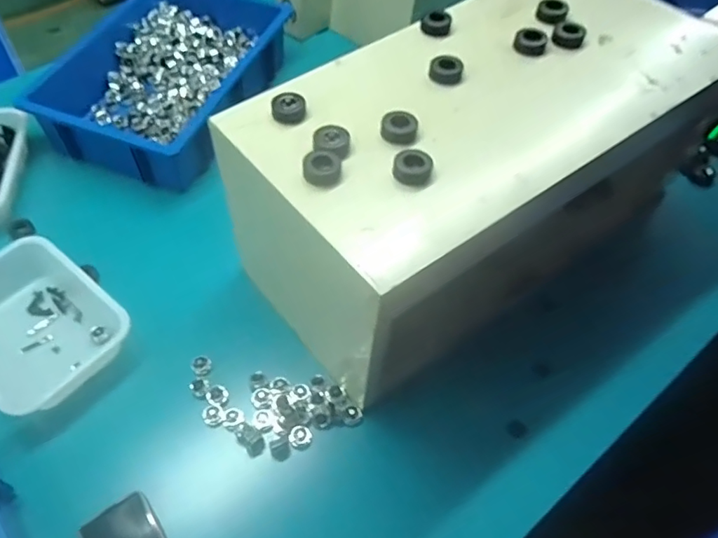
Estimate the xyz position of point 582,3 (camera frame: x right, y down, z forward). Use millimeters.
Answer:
(287, -346, 736)

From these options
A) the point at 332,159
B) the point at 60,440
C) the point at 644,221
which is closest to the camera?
the point at 332,159

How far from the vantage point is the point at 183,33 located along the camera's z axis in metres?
1.120

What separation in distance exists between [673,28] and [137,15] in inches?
38.67

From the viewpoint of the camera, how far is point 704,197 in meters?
1.016

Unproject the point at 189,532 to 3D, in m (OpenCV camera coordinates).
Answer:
(-0.251, 0.390, 0.725)

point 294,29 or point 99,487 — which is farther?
point 294,29

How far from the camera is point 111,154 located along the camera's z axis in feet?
2.783

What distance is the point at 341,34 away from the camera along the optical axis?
4.122 feet

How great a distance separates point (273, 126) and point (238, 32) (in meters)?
0.699

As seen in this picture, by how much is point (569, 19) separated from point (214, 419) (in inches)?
27.85

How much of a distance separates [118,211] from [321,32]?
649 mm

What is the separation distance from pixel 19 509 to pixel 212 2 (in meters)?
1.037

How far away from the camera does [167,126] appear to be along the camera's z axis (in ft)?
3.149

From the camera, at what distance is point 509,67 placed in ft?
2.201

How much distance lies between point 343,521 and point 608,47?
737 millimetres

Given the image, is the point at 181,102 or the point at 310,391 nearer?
the point at 310,391

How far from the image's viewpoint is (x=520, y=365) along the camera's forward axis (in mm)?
770

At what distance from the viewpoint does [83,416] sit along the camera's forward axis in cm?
68.9

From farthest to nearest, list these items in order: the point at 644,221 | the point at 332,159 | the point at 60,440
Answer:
the point at 644,221 > the point at 60,440 > the point at 332,159

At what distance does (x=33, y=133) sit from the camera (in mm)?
901

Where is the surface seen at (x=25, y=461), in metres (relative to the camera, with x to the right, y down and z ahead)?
(-0.444, 0.256, 0.633)

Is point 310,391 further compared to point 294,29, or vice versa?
point 294,29
